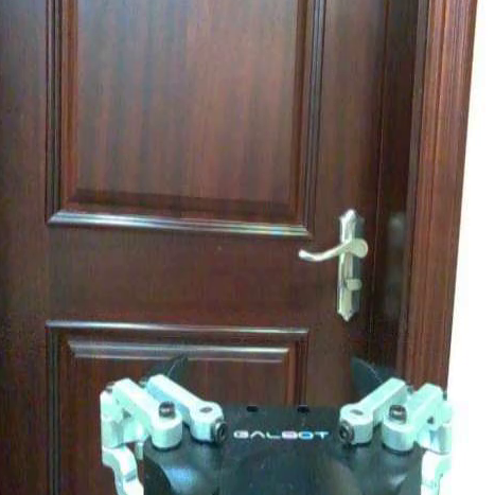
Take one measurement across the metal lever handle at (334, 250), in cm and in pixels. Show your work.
True span ≈ 12.1 cm
Edge pixels: (298, 254), (368, 247)
Span in the image = sqrt((368 - 298)^2 + (254 - 247)^2) = 70 px
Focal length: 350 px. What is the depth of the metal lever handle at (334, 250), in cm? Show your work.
Depth = focal length * true span / span in the image = 350 * 12.1 / 70 = 60.5 cm
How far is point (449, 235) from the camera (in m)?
0.533
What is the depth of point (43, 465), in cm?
64.7
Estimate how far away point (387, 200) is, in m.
0.605
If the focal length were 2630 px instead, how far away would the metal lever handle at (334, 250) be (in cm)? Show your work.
Depth = focal length * true span / span in the image = 2630 * 12.1 / 70 = 454.6 cm
